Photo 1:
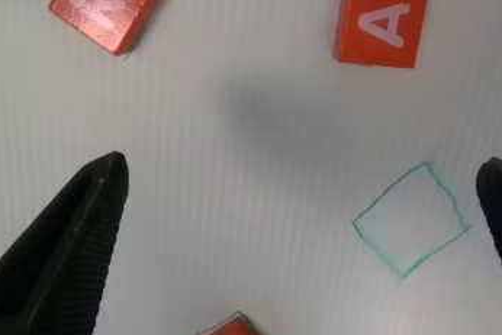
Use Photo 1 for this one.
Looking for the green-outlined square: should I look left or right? right
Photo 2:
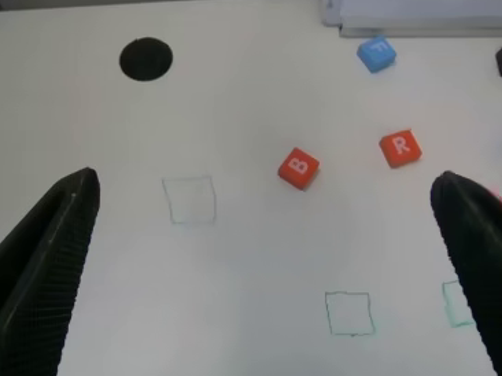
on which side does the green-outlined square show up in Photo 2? right
